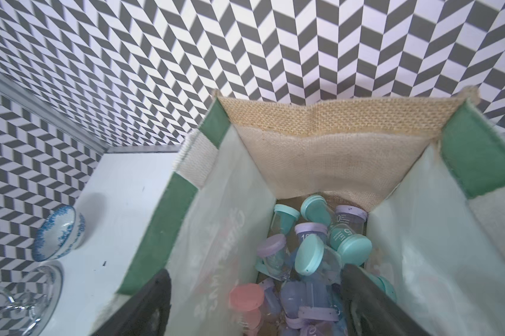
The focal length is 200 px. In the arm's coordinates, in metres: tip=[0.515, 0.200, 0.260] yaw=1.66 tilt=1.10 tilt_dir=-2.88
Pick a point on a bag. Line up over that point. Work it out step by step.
Bag: pixel (329, 133)
Where the gripper would land: (291, 300)
Offset right in the image: about 0.063 m
Offset up in the image: about 0.098 m
Image right, in the arm's axes = (cos(yaw), sin(yaw)) = (cos(1.66), sin(1.66)) = (-0.089, 0.996)
Image up, in the arm's axes = (-sin(yaw), cos(yaw)) = (-0.996, -0.089)
Move = offset right * image right + offset up * image up = 0.063 * (-0.089, 0.996) + 0.098 * (-0.996, -0.089) = (-0.103, 0.054) m
Goal = tip + move = (0.515, 0.200) + (-0.103, 0.054) = (0.412, 0.254) m
Distance to move = sqrt((-0.103)^2 + 0.054^2) = 0.116 m
Lined up already (within 0.02 m)? 0.116 >= 0.02, so no
